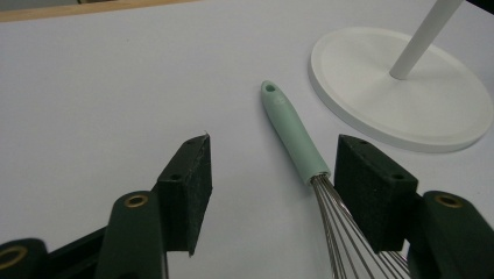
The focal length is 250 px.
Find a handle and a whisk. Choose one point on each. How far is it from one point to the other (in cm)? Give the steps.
Handle: at (311, 165), depth ≈ 18.9 cm
Whisk: at (355, 263), depth ≈ 17.2 cm
Offset in the image plane ≈ 7.0 cm
Depth offset = 18.9 - 17.2 = 1.7 cm
Straight-line distance = √(offset in the image plane² + depth offset²) = √(7.0² + 1.7²) = 7.2 cm
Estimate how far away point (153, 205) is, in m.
0.07
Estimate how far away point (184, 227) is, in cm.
7.4
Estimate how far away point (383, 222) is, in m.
0.07
